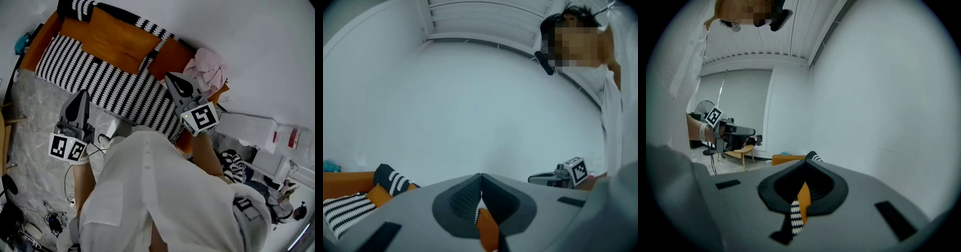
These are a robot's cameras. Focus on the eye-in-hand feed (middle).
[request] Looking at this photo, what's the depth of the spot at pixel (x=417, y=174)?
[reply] 56.6 cm
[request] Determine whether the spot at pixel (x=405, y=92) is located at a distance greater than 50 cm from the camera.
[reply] yes
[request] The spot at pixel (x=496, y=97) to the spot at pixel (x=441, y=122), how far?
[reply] 58.5 cm
